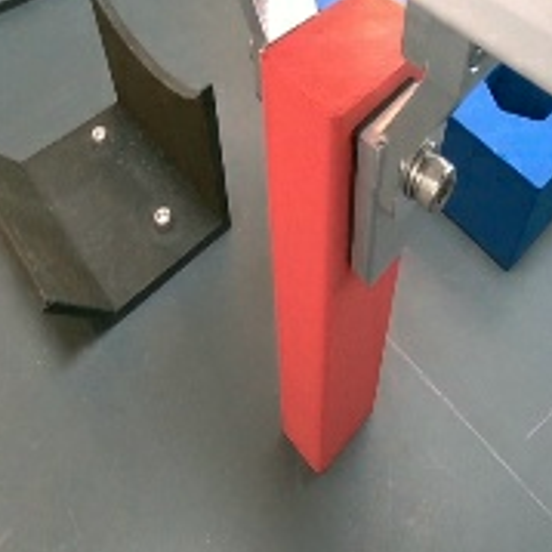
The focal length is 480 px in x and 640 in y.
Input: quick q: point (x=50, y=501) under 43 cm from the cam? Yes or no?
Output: Yes.
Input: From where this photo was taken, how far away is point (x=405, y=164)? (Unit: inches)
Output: 4.8 in.
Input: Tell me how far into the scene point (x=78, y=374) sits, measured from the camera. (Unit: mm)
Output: 252 mm.
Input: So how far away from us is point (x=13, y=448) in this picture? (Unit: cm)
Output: 23.5 cm.
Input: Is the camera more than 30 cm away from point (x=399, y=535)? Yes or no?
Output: No.
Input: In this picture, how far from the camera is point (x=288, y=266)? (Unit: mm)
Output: 163 mm.
